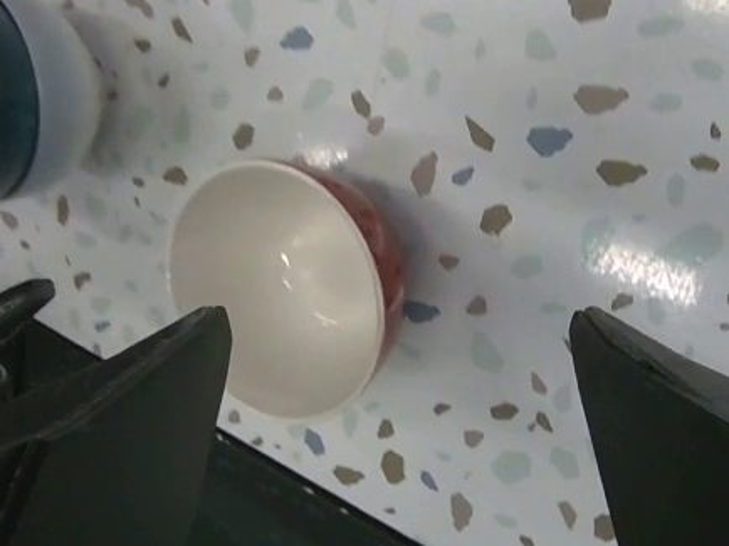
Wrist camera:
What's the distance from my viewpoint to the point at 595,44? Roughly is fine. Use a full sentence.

The point at 595,44 appears at a camera distance of 25 cm.

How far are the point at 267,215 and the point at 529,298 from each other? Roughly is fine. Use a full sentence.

As the crow flies, the point at 267,215 to the point at 529,298 is 14 cm.

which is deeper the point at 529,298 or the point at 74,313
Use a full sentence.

In this photo, of the point at 529,298 and the point at 74,313, the more distant one is the point at 74,313.

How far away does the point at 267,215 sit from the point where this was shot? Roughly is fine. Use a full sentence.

The distance from the camera to the point at 267,215 is 34 cm.

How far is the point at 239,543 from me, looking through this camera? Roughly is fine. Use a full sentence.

In camera coordinates, the point at 239,543 has a depth of 42 cm.

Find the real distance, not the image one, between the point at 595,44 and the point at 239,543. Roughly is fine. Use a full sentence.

A string stretched from the point at 595,44 to the point at 239,543 would measure 35 cm.

